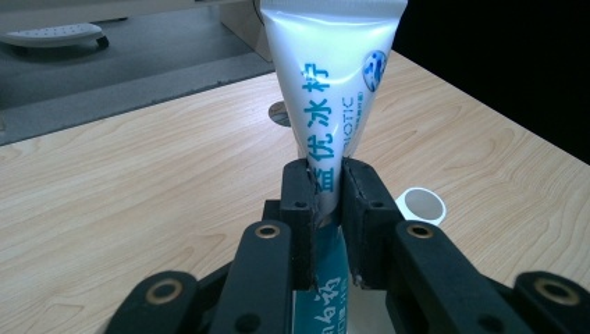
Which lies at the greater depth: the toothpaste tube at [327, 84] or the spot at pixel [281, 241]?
The toothpaste tube at [327, 84].
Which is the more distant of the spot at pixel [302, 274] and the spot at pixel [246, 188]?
The spot at pixel [246, 188].
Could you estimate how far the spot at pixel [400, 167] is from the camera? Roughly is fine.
31 centimetres.
